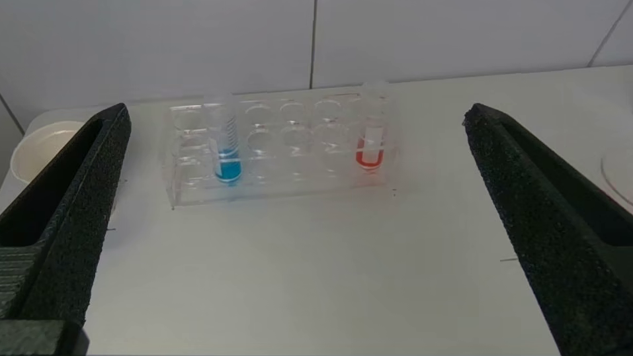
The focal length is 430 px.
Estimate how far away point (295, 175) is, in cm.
47.3
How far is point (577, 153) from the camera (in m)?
0.496
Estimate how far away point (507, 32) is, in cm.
54.6
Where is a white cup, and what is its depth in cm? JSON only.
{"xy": [42, 143], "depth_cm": 42.0}
